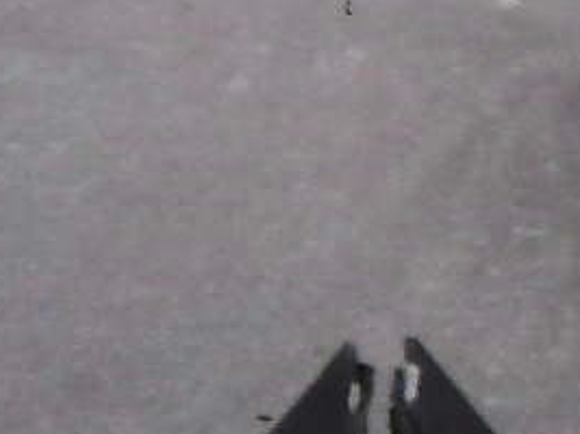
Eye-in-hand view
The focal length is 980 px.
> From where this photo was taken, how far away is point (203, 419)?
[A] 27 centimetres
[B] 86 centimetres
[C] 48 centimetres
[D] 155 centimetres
A
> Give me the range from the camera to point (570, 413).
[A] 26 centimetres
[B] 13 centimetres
A
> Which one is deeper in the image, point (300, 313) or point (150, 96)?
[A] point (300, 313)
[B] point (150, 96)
B
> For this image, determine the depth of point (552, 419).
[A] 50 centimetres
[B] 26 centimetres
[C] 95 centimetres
B
